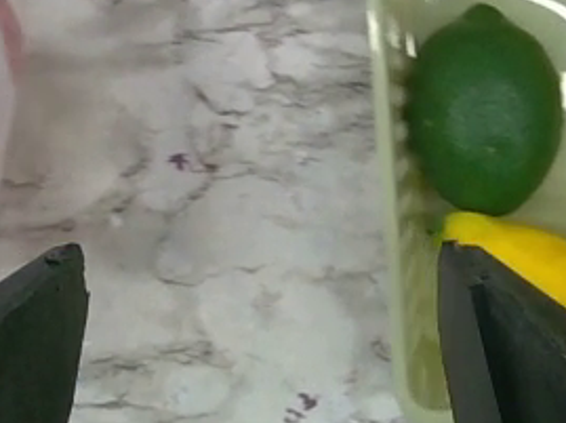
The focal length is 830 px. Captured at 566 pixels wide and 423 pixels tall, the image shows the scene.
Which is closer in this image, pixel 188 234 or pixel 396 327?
pixel 396 327

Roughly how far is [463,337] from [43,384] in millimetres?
64

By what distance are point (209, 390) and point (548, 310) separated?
33.9 cm

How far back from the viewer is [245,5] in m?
0.40

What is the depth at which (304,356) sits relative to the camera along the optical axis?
1.373ft

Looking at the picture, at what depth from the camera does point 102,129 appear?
1.384 feet

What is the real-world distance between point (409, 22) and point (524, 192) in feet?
0.33

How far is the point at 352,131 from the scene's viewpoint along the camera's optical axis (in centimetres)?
39.9

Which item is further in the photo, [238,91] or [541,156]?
[238,91]

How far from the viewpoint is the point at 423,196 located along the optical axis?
0.36 metres

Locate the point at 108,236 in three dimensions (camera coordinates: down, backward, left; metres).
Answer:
(0.013, -0.429, 0.090)

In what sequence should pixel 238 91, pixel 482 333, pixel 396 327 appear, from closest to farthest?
pixel 482 333 → pixel 396 327 → pixel 238 91

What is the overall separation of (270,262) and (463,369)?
11.33 inches

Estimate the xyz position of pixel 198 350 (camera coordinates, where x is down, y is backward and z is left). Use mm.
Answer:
(70, -428, 43)

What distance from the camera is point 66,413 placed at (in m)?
0.14

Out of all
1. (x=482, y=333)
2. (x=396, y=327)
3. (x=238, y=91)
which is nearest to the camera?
(x=482, y=333)

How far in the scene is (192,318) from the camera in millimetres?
426

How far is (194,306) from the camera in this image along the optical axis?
425 millimetres

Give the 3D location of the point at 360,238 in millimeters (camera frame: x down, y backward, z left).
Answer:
(13, -405, -38)

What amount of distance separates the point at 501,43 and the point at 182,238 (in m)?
0.19

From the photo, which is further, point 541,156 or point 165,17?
point 165,17

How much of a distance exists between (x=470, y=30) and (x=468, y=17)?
0.01m

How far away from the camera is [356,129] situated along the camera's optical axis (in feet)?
1.31
